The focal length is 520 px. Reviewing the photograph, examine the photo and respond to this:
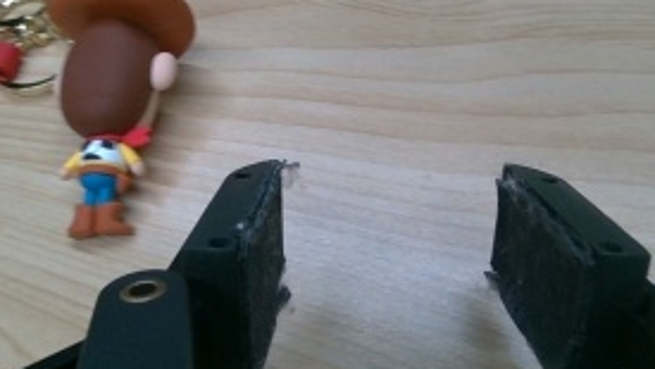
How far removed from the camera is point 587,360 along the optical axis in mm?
70

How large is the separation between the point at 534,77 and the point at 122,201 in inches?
4.82

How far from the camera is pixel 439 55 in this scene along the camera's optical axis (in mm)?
160

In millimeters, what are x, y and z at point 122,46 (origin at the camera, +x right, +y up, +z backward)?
(-55, 37, -140)

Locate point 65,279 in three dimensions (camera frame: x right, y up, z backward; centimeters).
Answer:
(-6.5, -2.4, -13.1)

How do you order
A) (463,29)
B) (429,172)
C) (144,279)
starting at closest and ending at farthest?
(144,279) < (429,172) < (463,29)

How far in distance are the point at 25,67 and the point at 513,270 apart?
0.556 ft

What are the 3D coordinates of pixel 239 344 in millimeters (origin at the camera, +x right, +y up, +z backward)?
(-12, -23, -74)

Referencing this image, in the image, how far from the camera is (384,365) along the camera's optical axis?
111mm

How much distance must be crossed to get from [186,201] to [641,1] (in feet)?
0.510

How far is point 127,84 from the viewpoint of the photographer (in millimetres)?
137

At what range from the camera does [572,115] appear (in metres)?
0.141

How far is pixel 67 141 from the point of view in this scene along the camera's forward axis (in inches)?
6.19

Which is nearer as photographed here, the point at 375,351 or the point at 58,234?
the point at 375,351

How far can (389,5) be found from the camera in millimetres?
175

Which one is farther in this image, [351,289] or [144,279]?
[351,289]

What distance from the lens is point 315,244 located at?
0.422 feet

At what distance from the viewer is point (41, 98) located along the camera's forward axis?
16.8cm

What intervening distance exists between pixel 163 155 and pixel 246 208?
0.078 metres

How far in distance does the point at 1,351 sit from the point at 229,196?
3.12 inches

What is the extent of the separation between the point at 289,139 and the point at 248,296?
80mm

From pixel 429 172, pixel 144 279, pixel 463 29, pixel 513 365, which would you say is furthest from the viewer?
pixel 463 29

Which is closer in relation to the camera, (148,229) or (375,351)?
(375,351)
